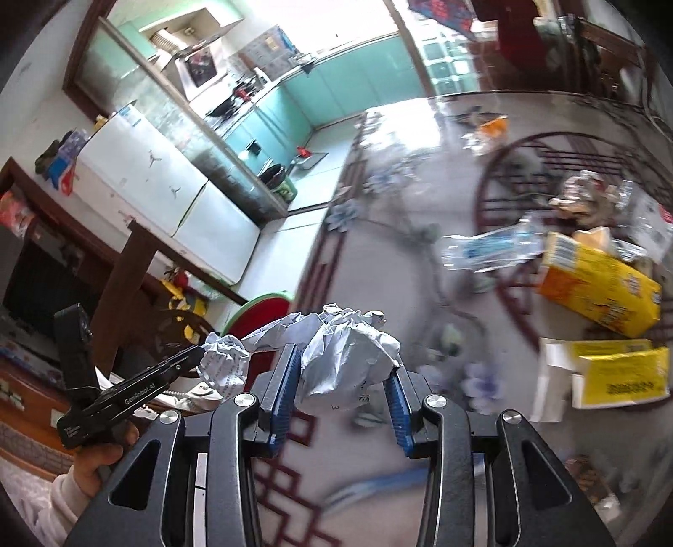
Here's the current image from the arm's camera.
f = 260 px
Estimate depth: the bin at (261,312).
54.5 cm
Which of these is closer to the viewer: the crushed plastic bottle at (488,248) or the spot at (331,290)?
the crushed plastic bottle at (488,248)
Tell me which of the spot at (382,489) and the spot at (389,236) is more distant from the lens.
the spot at (389,236)
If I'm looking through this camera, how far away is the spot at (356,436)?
22.8 cm
